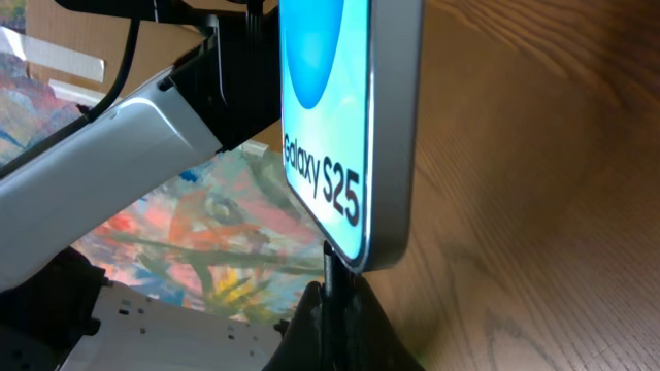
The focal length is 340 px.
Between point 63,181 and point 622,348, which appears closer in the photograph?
point 63,181

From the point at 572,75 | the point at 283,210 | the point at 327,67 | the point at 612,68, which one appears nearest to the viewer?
the point at 327,67

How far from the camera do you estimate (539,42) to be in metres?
0.363

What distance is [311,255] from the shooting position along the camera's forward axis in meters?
1.195

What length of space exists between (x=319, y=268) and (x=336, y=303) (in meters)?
1.200

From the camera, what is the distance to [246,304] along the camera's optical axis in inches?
51.50

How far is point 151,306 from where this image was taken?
312 millimetres

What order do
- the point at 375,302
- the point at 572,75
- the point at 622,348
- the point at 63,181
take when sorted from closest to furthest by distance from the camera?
the point at 375,302
the point at 63,181
the point at 622,348
the point at 572,75

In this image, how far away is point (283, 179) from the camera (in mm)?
954

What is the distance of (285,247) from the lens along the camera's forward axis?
1.144m

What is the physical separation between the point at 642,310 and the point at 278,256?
1018 mm

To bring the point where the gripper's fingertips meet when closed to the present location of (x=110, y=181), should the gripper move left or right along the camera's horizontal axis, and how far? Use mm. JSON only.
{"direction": "left", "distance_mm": 133}

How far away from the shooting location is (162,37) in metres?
0.655

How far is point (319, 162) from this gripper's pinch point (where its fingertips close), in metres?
0.049

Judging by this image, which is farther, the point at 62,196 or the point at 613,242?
the point at 613,242

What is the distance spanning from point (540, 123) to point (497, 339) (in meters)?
0.222

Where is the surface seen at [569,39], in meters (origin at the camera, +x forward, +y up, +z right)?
(0.334, 0.145, 0.245)

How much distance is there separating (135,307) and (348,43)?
33.6cm

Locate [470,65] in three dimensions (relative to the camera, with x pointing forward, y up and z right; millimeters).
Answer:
(446, 159, 193)

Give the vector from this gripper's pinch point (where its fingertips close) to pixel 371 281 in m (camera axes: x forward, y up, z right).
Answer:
(0.426, -0.118, 0.070)

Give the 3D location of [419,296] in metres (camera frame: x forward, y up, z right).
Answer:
(0.428, -0.144, 0.118)

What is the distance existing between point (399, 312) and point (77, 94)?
75.1cm

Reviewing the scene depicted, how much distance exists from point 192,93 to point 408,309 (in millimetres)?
377

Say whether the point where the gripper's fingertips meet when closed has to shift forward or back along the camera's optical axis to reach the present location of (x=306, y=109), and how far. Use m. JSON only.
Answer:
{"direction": "back", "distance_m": 0.023}

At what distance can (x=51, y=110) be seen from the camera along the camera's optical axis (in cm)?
70.0

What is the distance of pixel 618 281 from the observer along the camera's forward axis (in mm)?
255
